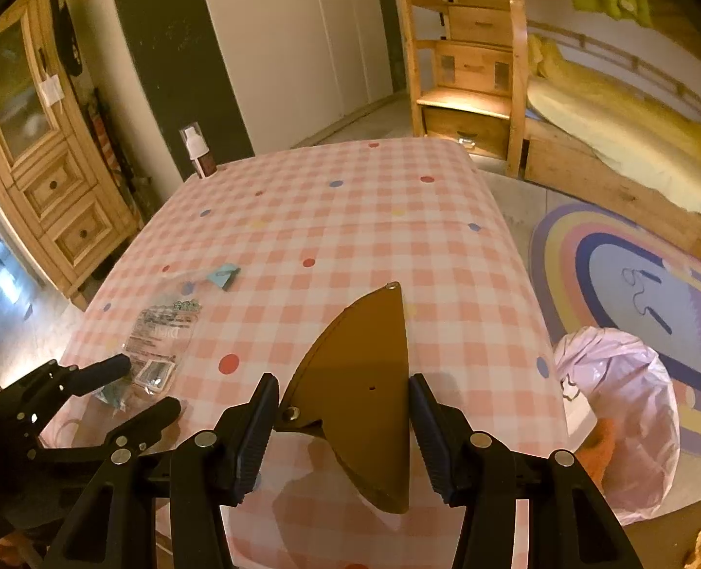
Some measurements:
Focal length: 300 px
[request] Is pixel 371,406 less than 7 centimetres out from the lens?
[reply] no
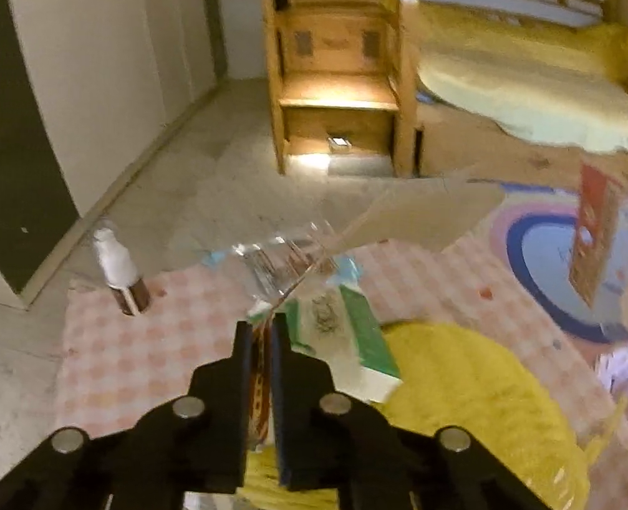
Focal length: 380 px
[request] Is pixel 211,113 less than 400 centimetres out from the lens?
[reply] yes
